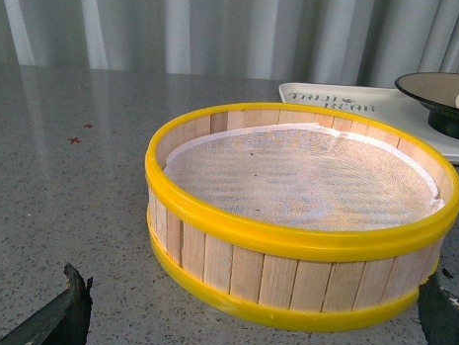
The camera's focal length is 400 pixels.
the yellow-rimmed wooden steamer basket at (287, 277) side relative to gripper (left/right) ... Right.
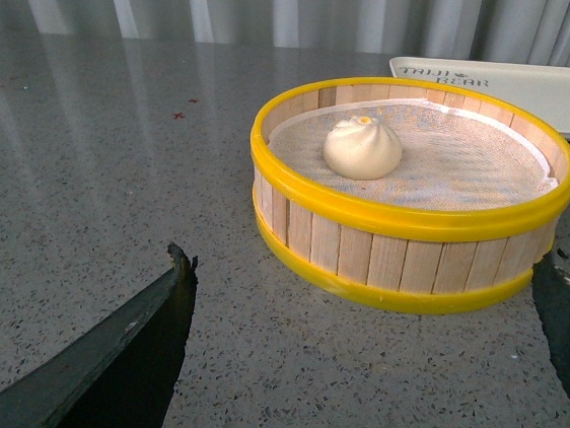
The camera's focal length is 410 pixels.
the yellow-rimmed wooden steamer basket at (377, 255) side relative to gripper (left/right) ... Right.
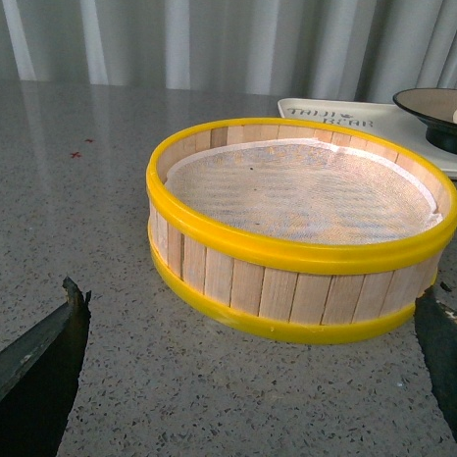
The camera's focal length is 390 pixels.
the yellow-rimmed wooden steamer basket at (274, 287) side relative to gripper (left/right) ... Right.
